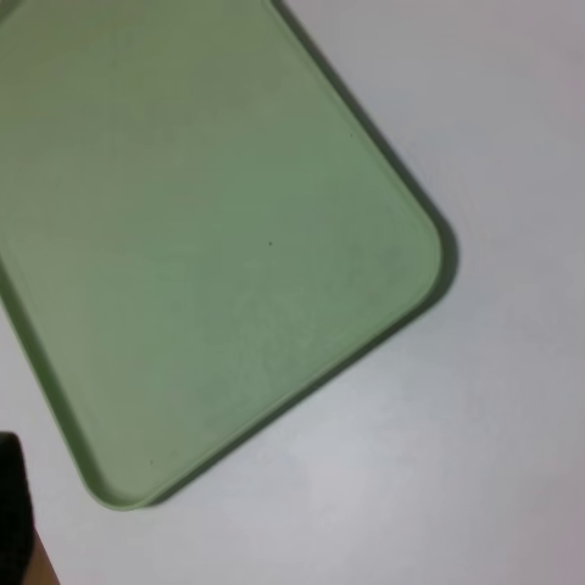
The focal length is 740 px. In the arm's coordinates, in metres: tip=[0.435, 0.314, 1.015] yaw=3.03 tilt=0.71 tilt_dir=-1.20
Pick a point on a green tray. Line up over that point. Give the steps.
Green tray: at (200, 237)
Spot straight below the gripper: (518, 465)
Error right in the picture ~ -0.182 m
Error up in the picture ~ 0.141 m
Picture right, in the arm's axes = (cos(yaw), sin(yaw)) = (cos(3.03), sin(3.03)) = (-0.994, 0.111)
Picture up, in the arm's axes = (-sin(yaw), cos(yaw)) = (-0.111, -0.994)
Move = error right * picture right + error up * picture up = -0.182 * (-0.994, 0.111) + 0.141 * (-0.111, -0.994) = (0.165, -0.160) m
New position = tip + move = (0.435, 0.314) + (0.165, -0.160) = (0.600, 0.154) m
Distance to move = sqrt(0.165**2 + (-0.160)**2) = 0.230 m
Lined up before the move (within 0.02 m)? 0.230 >= 0.02, so no
